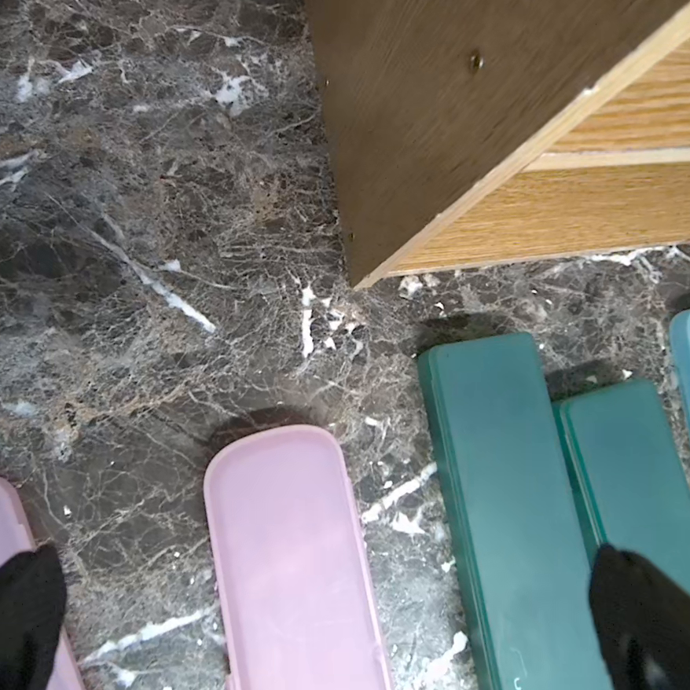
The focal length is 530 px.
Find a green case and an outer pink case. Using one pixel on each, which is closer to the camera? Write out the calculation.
Green case: at (519, 548), depth: about 28.3 cm
Outer pink case: at (310, 675), depth: about 25.2 cm
Depths: 25.2 < 28.3
Answer: outer pink case
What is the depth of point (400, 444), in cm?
30.8
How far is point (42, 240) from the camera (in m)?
0.29
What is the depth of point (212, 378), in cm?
29.1
